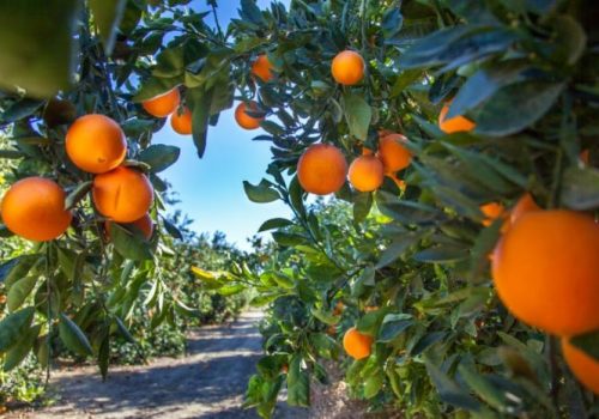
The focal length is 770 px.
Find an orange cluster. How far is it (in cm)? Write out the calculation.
Pixel: (109, 169)
Edge pixels: (79, 117), (139, 222)
Size in pixels = √((139 - 79)² + (222 - 117)²) = 121 px
Physical size ≈ 15.0 cm
Distance = focal length · physical size / size in pixels = 770 · 15.0 / 121 = 95.5 cm
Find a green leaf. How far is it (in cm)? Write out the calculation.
Pixel: (516, 107)
Edge pixels: (475, 128), (562, 84)
Size in pixels = √((562 - 475)² + (128 - 84)²) = 97 px
Physical size ≈ 8.2 cm
Distance = focal length · physical size / size in pixels = 770 · 8.2 / 97 = 65.1 cm
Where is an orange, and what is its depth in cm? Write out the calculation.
Pixel: (122, 194)
Edge pixels: (91, 189), (152, 199)
Size in pixels = √((152 - 91)² + (199 - 189)²) = 62 px
Physical size ≈ 7.8 cm
Distance = focal length · physical size / size in pixels = 770 · 7.8 / 62 = 96.9 cm
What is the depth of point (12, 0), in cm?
46.1
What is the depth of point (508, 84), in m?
0.647
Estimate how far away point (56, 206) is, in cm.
95.3
